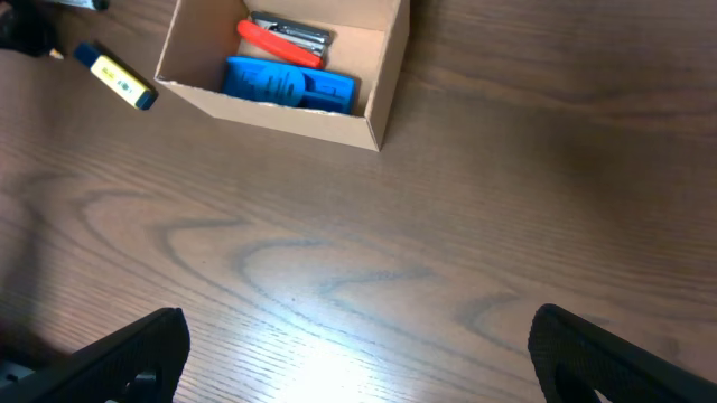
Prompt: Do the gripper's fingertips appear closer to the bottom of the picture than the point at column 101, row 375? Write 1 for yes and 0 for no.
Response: 0.

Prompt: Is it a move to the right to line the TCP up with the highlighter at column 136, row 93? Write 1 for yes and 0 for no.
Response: 0

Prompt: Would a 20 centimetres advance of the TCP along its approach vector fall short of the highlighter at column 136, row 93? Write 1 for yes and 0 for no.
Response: 1

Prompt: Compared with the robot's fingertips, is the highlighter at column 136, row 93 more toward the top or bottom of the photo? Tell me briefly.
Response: The highlighter at column 136, row 93 is closer to the top edge than the robot's fingertips.

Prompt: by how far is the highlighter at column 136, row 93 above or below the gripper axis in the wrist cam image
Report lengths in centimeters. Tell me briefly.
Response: About 1.2 centimetres up.

